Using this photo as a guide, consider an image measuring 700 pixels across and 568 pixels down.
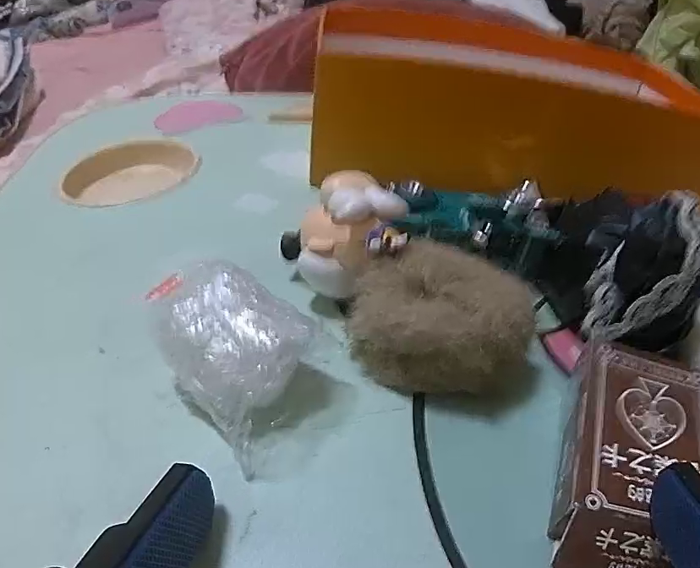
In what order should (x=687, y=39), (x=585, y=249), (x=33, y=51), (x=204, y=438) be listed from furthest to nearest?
1. (x=33, y=51)
2. (x=687, y=39)
3. (x=585, y=249)
4. (x=204, y=438)

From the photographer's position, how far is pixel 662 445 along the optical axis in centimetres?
11.2

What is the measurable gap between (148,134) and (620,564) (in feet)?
1.056

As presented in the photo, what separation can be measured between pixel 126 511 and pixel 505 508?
0.324 feet

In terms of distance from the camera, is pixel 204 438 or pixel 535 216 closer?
pixel 204 438

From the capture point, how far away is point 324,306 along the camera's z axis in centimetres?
18.3

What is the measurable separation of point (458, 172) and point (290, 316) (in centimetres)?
14.3

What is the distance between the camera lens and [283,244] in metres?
0.186

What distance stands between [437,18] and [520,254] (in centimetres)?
20.9

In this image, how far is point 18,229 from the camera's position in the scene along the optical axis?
217 mm

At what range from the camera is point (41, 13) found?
1.180m

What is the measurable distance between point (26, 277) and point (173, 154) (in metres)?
0.123

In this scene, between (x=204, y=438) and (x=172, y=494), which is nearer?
(x=172, y=494)

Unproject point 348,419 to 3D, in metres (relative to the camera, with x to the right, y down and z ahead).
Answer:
(-0.001, 0.038, 0.145)

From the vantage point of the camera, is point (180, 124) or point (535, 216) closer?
point (535, 216)

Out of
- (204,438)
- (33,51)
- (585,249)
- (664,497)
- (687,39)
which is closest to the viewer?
(664,497)

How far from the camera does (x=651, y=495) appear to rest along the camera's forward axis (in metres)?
0.100

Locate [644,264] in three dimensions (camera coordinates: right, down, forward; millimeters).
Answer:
(85, -6, 134)

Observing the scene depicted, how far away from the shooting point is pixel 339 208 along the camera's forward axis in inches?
6.41

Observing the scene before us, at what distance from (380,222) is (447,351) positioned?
0.049m

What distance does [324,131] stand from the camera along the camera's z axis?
23.5 cm

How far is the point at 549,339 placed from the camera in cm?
17.5

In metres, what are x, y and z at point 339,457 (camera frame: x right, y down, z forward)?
(-0.004, 0.046, 0.134)
